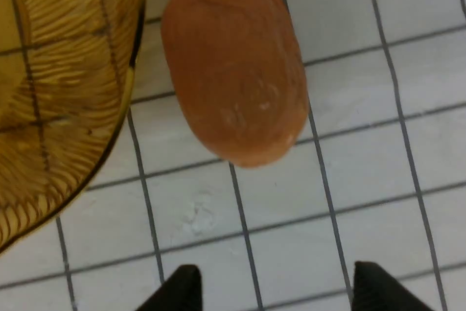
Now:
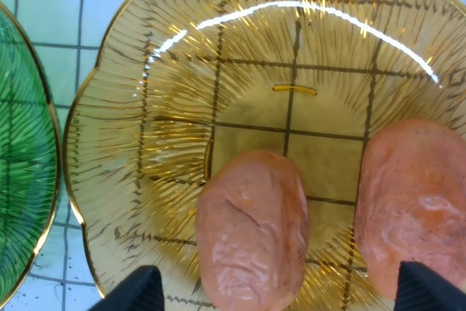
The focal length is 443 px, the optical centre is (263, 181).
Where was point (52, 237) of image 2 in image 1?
out of view
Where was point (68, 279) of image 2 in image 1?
out of view
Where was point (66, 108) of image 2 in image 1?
out of view
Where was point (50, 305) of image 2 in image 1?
out of view
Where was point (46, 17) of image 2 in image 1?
out of view
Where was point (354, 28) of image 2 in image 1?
out of view
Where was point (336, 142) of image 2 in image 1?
out of view
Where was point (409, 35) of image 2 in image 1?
out of view
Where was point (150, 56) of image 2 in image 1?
out of view
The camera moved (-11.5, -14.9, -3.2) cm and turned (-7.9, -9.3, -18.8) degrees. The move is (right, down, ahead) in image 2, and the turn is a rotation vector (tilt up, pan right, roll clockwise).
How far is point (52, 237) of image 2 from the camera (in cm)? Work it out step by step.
Match in image 1: out of view, so can't triangulate
Depth by eye ≈ 31.2 cm
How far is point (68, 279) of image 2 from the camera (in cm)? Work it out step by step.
Match in image 1: out of view, so can't triangulate
Depth by eye ≈ 31.3 cm
